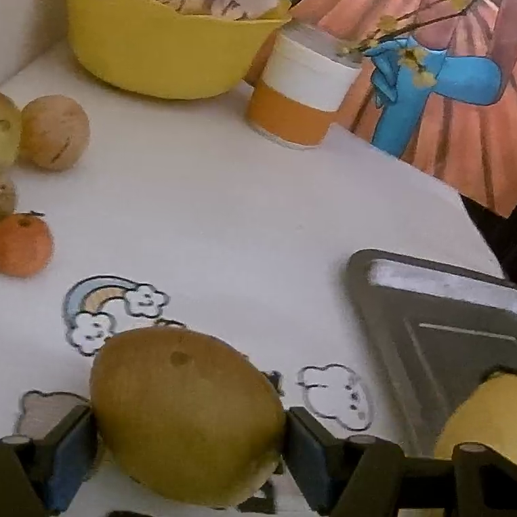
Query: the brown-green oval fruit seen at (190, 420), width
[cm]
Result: Roughly 5.5 centimeters
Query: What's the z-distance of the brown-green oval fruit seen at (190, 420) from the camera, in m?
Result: Roughly 0.128 meters
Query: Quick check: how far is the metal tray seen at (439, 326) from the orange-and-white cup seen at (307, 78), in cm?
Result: Roughly 23.6 centimeters
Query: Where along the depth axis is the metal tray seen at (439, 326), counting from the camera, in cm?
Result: Roughly 30.6 centimeters
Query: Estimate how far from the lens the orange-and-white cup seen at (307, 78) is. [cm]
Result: Roughly 39.8 centimeters
